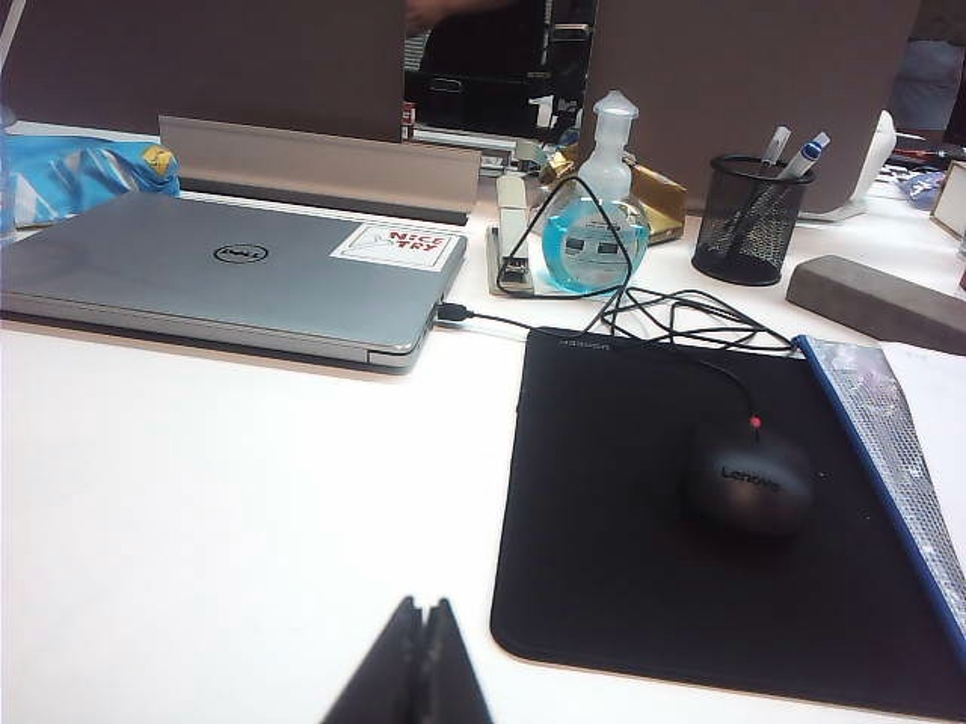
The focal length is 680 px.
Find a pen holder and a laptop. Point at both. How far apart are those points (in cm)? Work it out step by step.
Pen holder: at (752, 204), depth ≈ 62.3 cm
Laptop: at (279, 282), depth ≈ 50.1 cm
Gap in the image plane ≈ 39.9 cm
Depth gap = 62.3 - 50.1 = 12.2 cm
Total distance = √(gap in the image plane² + depth gap²) = √(39.9² + 12.2²) = 41.7 cm
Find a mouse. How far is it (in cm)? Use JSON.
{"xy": [749, 475], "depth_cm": 33.3}
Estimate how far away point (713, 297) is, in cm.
61.0
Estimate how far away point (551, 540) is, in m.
0.321
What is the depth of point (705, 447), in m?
0.356
